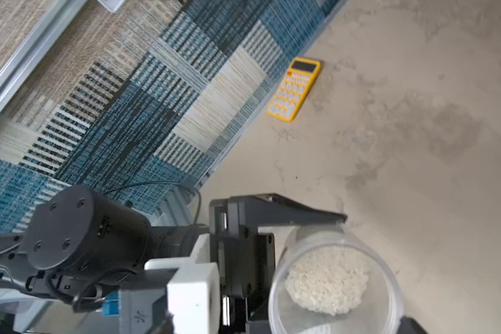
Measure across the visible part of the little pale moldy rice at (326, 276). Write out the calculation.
True size ~ 3.4 cm
Opposite edges: (320, 312), (333, 245)
Size in the image = sqrt((333 - 320)**2 + (312 - 245)**2) = 68 px
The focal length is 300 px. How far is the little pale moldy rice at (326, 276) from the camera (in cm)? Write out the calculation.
Distance from the camera = focal length * true size / size in the image = 300 * 3.4 / 68 = 15.0 cm
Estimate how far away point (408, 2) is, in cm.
60.4
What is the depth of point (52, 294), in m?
0.247
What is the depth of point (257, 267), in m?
0.244
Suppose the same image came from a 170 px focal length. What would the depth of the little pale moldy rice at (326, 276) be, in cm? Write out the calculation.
Distance from the camera = focal length * true size / size in the image = 170 * 3.4 / 68 = 8.5 cm
